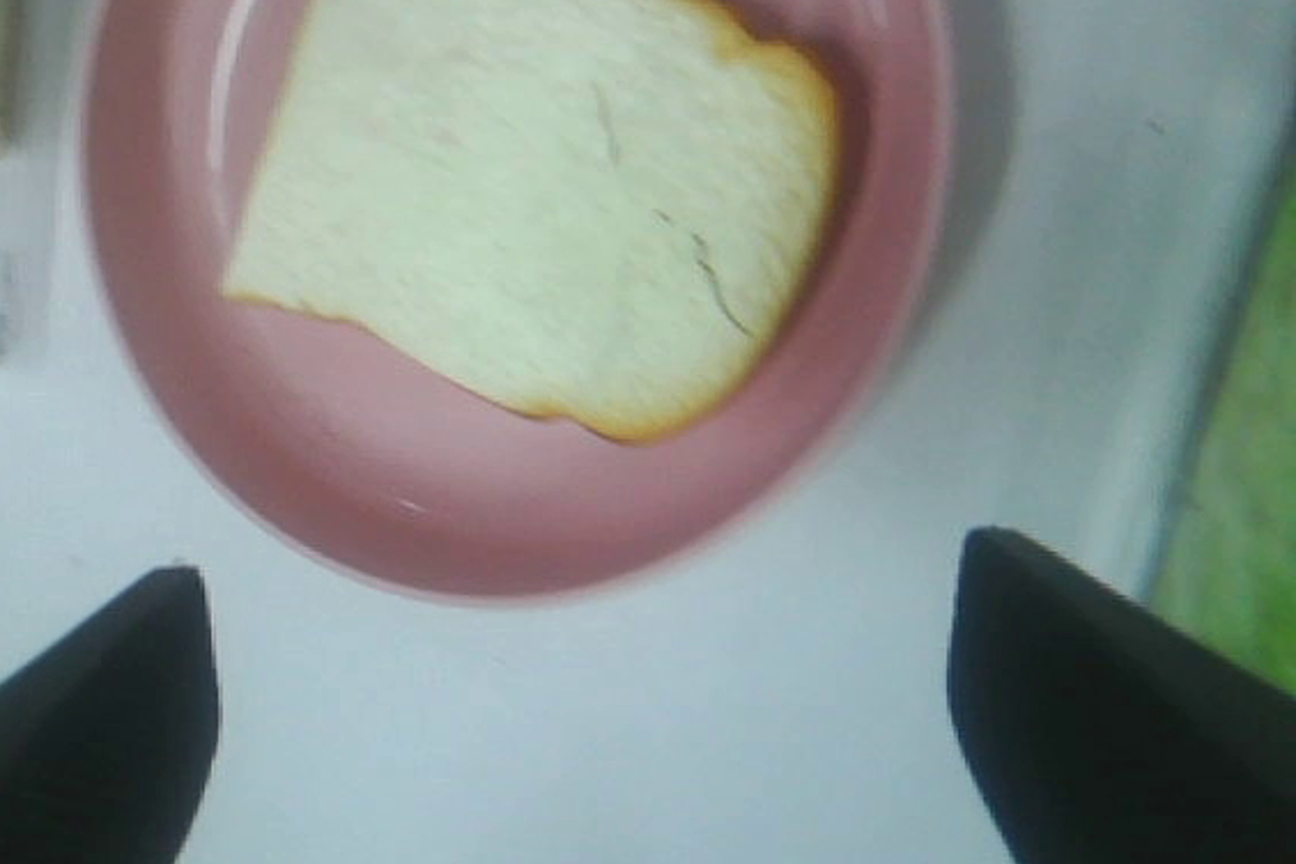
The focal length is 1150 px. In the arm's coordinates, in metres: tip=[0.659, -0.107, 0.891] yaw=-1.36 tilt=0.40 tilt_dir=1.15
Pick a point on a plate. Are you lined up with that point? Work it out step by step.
Plate: at (405, 479)
Spot straight below the gripper: (747, 398)
Gap right in the picture ≈ -0.084 m
Gap up in the picture ≈ -0.028 m
Picture right, in the arm's axes = (cos(yaw), sin(yaw)) = (cos(-1.36), sin(-1.36)) = (0.209, -0.978)
Picture up, in the arm's axes = (-sin(yaw), cos(yaw)) = (0.978, 0.209)
Move = gap right · picture right + gap up · picture up = -0.084 · (0.209, -0.978) + (-0.028) · (0.978, 0.209) = (-0.045, 0.076) m
Goal = tip + move = (0.659, -0.107) + (-0.045, 0.076) = (0.614, -0.031) m
Length of the move = √((-0.045)² + 0.076²) = 0.088 m
Lined up (within 0.02 m)? 0.088 ≥ 0.02, so no
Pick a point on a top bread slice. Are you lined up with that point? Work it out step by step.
Top bread slice: at (543, 168)
Spot straight below the gripper: (747, 398)
Gap right in the picture ≈ -0.042 m
Gap up in the picture ≈ 0.049 m
Picture right, in the arm's axes = (cos(yaw), sin(yaw)) = (cos(-1.36), sin(-1.36)) = (0.209, -0.978)
Picture up, in the arm's axes = (-sin(yaw), cos(yaw)) = (0.978, 0.209)
Move = gap right · picture right + gap up · picture up = -0.042 · (0.209, -0.978) + 0.049 · (0.978, 0.209) = (0.039, 0.051) m
Goal = tip + move = (0.659, -0.107) + (0.039, 0.051) = (0.698, -0.056) m
Length of the move = √(0.039² + 0.051²) = 0.064 m
Lined up (within 0.02 m)? 0.064 ≥ 0.02, so no
